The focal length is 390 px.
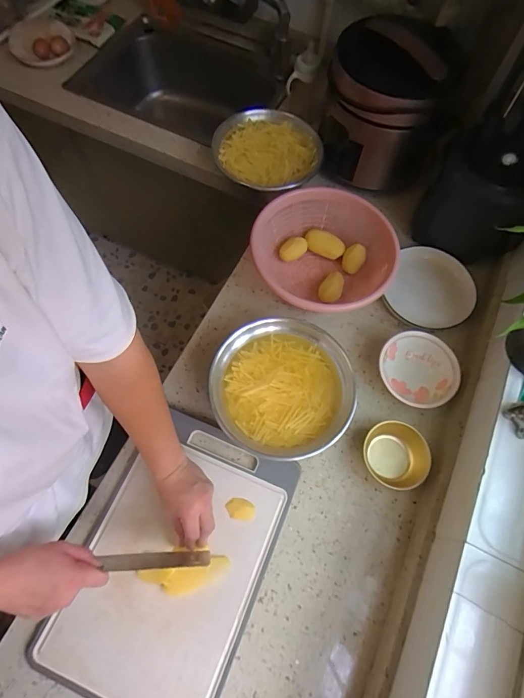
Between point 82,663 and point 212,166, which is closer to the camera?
point 82,663

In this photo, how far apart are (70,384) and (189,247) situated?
3.970ft

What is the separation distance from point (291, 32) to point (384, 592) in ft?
4.423

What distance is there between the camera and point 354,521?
669 mm

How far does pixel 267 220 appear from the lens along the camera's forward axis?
0.801 metres

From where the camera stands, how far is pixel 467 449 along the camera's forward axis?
0.657 meters

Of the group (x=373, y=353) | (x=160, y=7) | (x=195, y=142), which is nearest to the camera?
(x=373, y=353)

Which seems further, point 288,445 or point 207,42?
point 207,42

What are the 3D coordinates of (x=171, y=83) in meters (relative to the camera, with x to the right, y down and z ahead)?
(-0.302, -0.885, 1.287)

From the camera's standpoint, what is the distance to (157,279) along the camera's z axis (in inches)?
65.95

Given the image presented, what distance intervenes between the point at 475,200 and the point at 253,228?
1.495 feet

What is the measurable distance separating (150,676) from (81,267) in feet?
1.984

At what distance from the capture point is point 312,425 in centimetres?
67.5

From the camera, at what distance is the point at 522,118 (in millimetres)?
625

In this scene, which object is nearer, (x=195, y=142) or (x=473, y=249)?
(x=473, y=249)

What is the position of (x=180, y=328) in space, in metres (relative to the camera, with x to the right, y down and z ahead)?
(-0.335, -0.085, 1.596)

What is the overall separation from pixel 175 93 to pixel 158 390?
47.31 inches

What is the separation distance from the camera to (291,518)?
26.32 inches

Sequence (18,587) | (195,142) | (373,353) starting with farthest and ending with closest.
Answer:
(195,142) → (373,353) → (18,587)

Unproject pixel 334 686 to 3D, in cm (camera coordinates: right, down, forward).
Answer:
(10.9, 50.4, 57.6)

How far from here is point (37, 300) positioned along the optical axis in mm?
308

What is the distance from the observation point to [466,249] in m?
0.894

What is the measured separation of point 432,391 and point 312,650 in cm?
48.5
